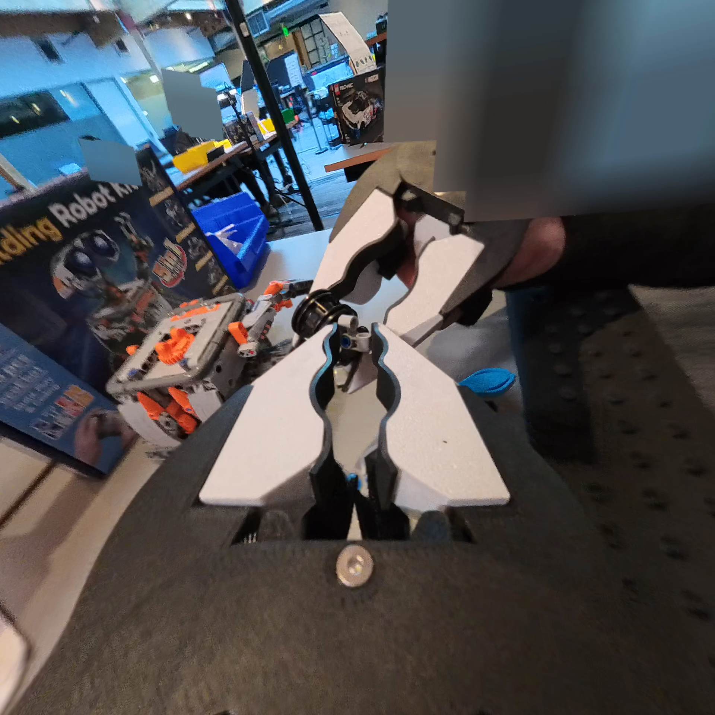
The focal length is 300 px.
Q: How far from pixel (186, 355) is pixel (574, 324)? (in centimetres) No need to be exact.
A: 30 cm
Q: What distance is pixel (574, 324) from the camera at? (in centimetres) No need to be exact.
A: 25 cm
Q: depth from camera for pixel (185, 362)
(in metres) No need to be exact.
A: 0.20 m
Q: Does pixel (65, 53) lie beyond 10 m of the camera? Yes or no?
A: no
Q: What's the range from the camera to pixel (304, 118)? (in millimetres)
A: 4930 mm
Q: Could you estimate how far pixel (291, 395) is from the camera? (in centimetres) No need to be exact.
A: 9 cm
